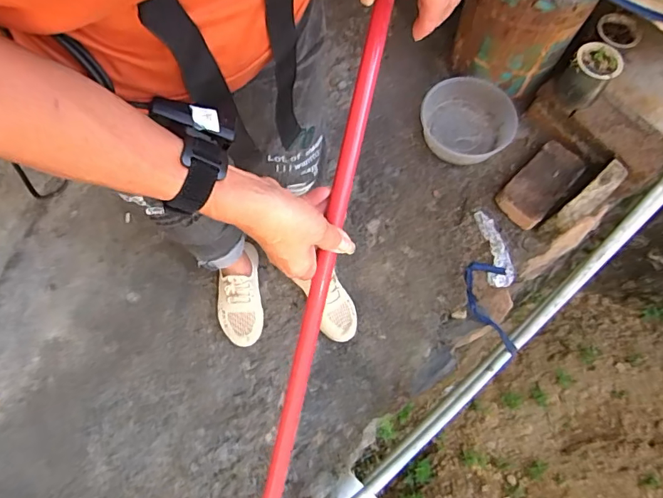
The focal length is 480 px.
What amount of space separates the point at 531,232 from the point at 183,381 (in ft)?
2.974

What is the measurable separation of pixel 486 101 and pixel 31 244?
123.6 centimetres

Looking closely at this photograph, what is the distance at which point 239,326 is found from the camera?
1080 mm

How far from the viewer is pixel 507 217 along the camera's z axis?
1.202 meters

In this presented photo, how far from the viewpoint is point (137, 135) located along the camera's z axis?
12.60 inches

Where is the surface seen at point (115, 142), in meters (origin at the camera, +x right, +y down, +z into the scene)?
(-0.138, -0.068, 0.307)

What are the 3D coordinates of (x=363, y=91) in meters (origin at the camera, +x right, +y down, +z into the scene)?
(0.031, -0.152, 0.462)

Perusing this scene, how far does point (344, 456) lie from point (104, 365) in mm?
572

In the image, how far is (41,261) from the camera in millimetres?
1134

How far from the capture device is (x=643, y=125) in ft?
3.982

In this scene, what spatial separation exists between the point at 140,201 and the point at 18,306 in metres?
0.739

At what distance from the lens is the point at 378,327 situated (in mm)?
1132

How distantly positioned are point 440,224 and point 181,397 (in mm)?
736

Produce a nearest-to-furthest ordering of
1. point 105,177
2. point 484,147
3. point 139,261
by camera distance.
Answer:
point 105,177
point 139,261
point 484,147

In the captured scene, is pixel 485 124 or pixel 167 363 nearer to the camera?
pixel 167 363

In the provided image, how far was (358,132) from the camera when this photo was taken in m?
0.467

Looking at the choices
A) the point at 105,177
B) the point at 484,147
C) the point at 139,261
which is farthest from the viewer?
the point at 484,147

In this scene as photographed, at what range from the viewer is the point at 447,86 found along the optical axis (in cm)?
130.0

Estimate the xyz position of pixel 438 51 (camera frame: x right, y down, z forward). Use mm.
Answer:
(315, -582, 1412)

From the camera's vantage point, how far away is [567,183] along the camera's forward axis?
1.203 meters

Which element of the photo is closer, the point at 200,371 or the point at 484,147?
the point at 200,371

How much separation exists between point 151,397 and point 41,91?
2.983ft

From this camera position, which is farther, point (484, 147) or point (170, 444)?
point (484, 147)
